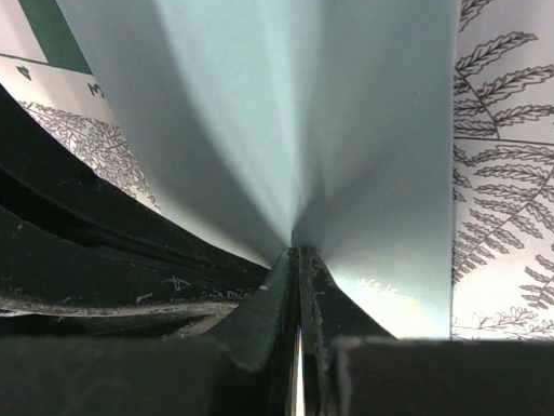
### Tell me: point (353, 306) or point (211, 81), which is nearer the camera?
point (353, 306)

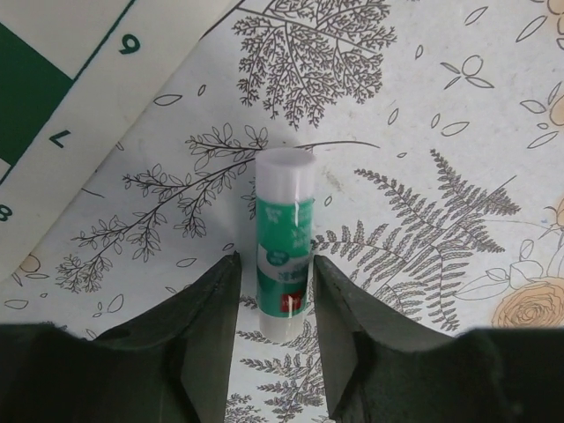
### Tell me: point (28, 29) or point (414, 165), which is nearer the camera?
point (28, 29)

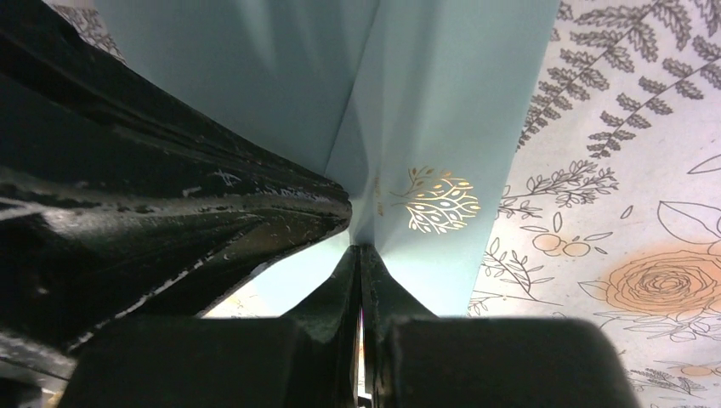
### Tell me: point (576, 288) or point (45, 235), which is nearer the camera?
point (45, 235)

